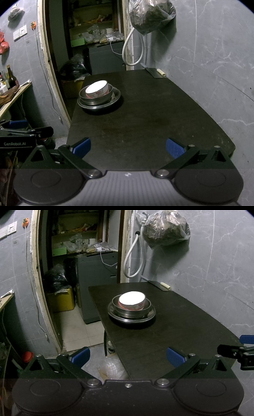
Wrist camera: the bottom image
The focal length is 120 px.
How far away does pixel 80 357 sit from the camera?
11.1 cm

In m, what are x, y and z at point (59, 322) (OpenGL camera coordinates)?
(-1.012, -0.051, -1.524)

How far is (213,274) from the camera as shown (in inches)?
16.59

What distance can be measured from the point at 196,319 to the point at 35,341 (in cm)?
128.1

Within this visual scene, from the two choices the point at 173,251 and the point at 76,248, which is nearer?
the point at 173,251

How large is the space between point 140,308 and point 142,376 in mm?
207

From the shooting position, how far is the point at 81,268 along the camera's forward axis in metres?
1.099

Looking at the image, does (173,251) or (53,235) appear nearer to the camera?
(173,251)

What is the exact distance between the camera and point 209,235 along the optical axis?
14.18 inches

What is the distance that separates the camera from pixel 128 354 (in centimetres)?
28.5

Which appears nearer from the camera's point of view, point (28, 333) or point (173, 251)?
point (173, 251)

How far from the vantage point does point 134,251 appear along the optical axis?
2.864ft

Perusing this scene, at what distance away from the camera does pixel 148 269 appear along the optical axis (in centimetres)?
87.3

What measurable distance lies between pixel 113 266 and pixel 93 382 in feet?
4.455

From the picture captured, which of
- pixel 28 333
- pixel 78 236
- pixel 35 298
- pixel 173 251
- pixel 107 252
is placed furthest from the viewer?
pixel 78 236

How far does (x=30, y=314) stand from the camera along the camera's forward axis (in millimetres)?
729

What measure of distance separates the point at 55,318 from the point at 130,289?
1.472 m

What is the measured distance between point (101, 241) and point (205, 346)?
2095 millimetres

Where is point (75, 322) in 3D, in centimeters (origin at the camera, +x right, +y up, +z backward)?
(-75.4, -4.9, -156.1)

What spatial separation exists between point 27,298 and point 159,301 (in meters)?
0.944

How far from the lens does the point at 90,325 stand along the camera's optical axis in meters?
1.539

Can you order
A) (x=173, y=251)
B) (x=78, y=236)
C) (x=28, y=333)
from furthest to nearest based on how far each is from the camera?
(x=78, y=236), (x=28, y=333), (x=173, y=251)

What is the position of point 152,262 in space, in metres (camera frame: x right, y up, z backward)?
(0.179, 0.429, -0.816)
